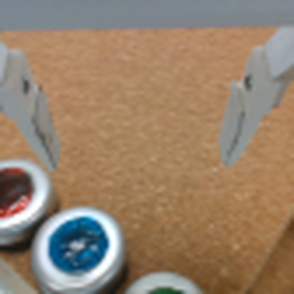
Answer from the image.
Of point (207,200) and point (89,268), point (207,200) is lower.
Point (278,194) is 0.0 inches above the work surface.
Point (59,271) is 1.7 inches above the work surface.
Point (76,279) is 1.6 inches above the work surface.
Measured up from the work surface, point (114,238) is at 1.5 inches.
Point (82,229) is 1.8 inches above the work surface.
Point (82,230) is 1.8 inches above the work surface.
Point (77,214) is 1.7 inches above the work surface.
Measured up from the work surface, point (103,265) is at 1.5 inches.
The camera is 11.7 inches above the work surface.
